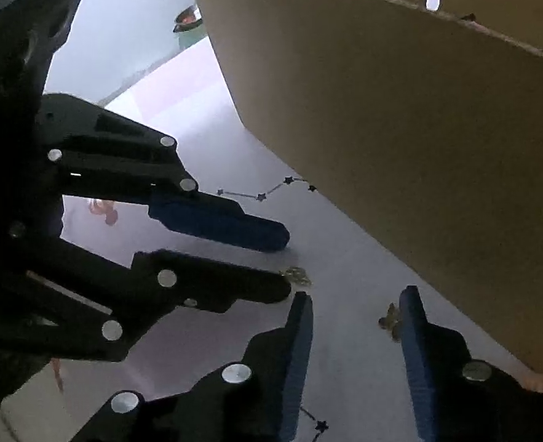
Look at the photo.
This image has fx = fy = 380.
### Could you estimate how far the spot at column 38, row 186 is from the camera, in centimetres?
Roughly 12.6 centimetres.

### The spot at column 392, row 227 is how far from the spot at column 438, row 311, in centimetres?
About 3.8 centimetres apart.

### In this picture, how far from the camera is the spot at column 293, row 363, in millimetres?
Roughly 86 millimetres.

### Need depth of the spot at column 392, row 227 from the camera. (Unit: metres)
I'd say 0.132 metres.

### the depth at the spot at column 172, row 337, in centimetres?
I'd estimate 16.2 centimetres.

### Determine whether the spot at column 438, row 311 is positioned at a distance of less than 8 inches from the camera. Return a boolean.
True

